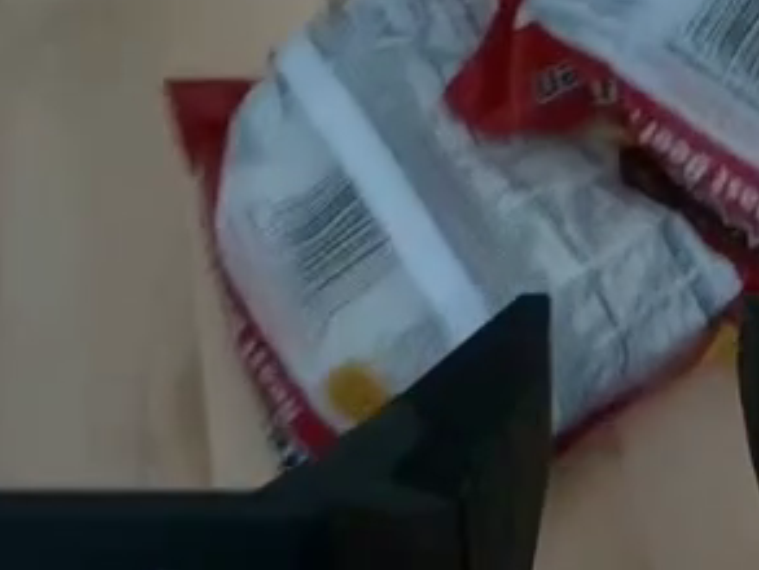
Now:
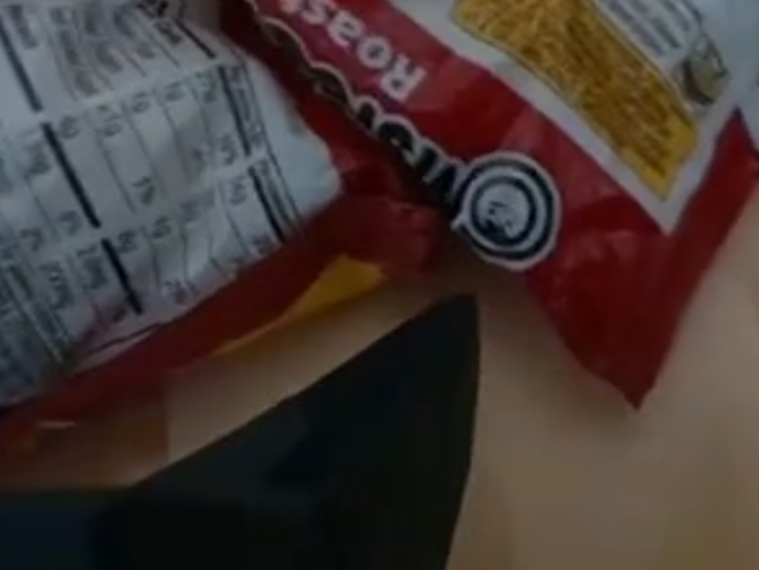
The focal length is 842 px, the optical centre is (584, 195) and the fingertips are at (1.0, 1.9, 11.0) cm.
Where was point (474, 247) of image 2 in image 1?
out of view
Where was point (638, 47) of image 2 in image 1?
out of view
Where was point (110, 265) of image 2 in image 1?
[621, 348]
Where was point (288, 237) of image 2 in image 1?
[710, 321]
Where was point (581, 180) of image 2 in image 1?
out of view
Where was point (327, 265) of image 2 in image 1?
[718, 332]
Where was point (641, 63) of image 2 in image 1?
out of view
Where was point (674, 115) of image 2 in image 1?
out of view
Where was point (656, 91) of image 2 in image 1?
out of view
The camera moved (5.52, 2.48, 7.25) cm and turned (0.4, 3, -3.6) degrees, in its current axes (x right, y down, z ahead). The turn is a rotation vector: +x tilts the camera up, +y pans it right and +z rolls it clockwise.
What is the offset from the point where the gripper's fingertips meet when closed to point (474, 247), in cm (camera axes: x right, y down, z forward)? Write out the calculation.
Same point in image 1: out of view, so can't triangulate
Depth by eye ≈ 11.5 cm
Right of the camera = (x - centre x) * depth / focal length = (474 - 584) * 11.5 / 842 = -1.5 cm
Down from the camera = (y - centre y) * depth / focal length = (247 - 195) * 11.5 / 842 = 0.7 cm
From the fingertips = (right, down, depth) - fingertips = (-1.5, 0.7, 11.5) - (1.0, 1.9, 11.0) = (-2.5, -1.2, 0.5) cm
Between the fingers? maybe
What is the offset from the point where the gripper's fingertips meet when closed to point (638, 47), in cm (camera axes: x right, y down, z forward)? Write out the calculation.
Same point in image 1: out of view, so can't triangulate
Depth by eye ≈ 11.7 cm
Right of the camera = (x - centre x) * depth / focal length = (638 - 584) * 11.7 / 842 = 0.8 cm
Down from the camera = (y - centre y) * depth / focal length = (47 - 195) * 11.7 / 842 = -2.1 cm
From the fingertips = (right, down, depth) - fingertips = (0.8, -2.1, 11.7) - (1.0, 1.9, 11.0) = (-0.2, -4.0, 0.7) cm
Between the fingers? no
